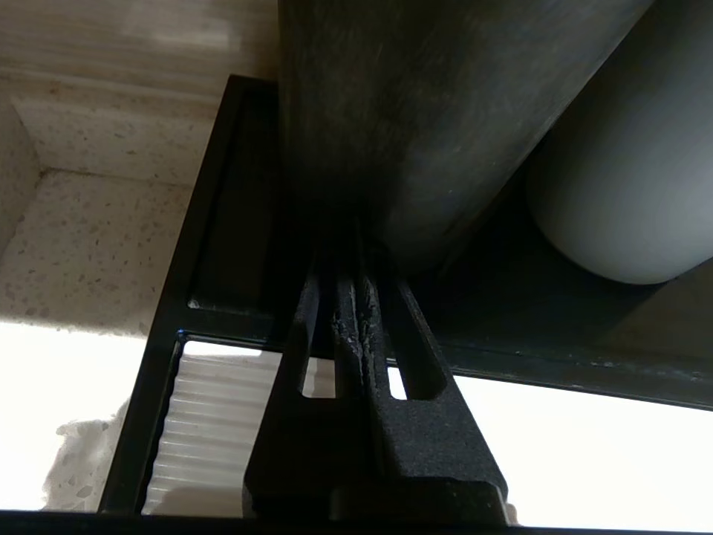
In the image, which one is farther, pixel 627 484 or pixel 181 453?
pixel 627 484

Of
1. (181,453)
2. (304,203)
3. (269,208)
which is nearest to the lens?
(181,453)

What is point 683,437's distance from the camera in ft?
0.447

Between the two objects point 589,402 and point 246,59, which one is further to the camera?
point 246,59

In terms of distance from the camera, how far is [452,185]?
110mm

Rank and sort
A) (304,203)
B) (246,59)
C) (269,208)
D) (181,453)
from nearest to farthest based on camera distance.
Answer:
(181,453)
(304,203)
(269,208)
(246,59)

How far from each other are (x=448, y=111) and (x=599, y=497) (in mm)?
101

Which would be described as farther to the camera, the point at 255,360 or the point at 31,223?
the point at 31,223

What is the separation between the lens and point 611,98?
133 millimetres

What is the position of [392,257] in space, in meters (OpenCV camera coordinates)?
(0.008, -0.002, 0.122)

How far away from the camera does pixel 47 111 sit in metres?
0.193

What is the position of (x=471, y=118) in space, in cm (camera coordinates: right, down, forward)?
(2.1, -2.8, 9.4)

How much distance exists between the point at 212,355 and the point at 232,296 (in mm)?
17

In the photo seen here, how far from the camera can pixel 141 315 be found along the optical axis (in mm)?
190

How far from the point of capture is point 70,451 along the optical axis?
15.8 cm

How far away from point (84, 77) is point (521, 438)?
8.30 inches

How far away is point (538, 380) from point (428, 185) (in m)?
0.066

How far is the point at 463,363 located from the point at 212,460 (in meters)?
0.071

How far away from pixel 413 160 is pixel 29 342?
164 millimetres

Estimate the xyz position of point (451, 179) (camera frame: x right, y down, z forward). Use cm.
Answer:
(2.0, -1.9, 10.9)

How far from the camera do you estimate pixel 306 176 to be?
11.8cm

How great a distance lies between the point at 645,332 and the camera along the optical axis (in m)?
0.153

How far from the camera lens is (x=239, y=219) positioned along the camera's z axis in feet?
0.474
